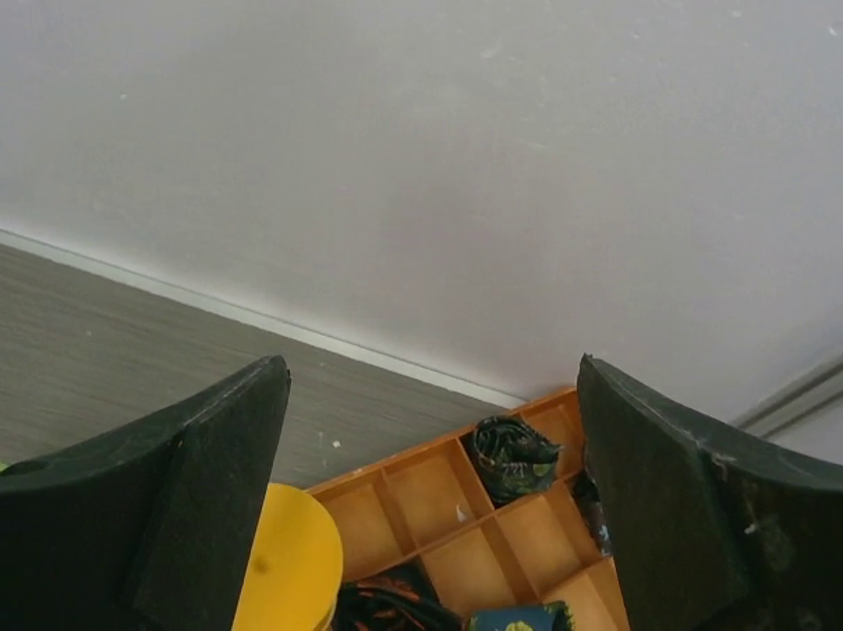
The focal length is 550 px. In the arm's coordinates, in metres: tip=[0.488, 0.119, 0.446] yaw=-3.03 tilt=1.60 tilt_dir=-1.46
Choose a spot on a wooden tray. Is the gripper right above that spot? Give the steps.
Wooden tray: at (420, 504)
Going straight down, the gripper lands at: (343, 550)
Gap right in the image ≈ 0.100 m
Gap up in the image ≈ 0.127 m
Image right, in the arm's axes = (cos(yaw), sin(yaw)) = (cos(-3.03), sin(-3.03)) = (-0.994, -0.111)
Image up, in the arm's axes = (-sin(yaw), cos(yaw)) = (0.111, -0.994)
Move = gap right · image right + gap up · image up = 0.100 · (-0.994, -0.111) + 0.127 · (0.111, -0.994) = (-0.085, -0.137) m
Target = tip + move = (0.488, 0.119) + (-0.085, -0.137) = (0.403, -0.018) m
Length of the move = √((-0.085)² + (-0.137)²) = 0.161 m
Lined up (within 0.02 m)? 0.161 ≥ 0.02, so no
